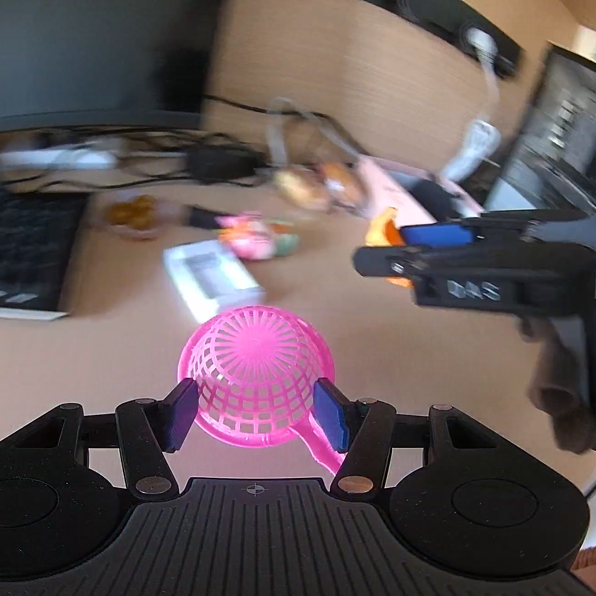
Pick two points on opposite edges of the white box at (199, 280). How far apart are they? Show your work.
Real size ≈ 5.8 cm
Endpoints: (175, 288), (244, 266)
Size in the image = √((244 − 175)² + (288 − 266)²) = 72 px
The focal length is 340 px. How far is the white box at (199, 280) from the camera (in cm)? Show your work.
Depth = focal length × real size ÷ size in the image = 340 × 5.8 ÷ 72 = 27.4 cm
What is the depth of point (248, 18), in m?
0.333
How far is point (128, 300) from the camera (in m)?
0.251
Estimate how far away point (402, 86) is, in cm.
42.3
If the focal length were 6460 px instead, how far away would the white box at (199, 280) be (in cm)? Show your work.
Depth = focal length × real size ÷ size in the image = 6460 × 5.8 ÷ 72 = 520.4 cm
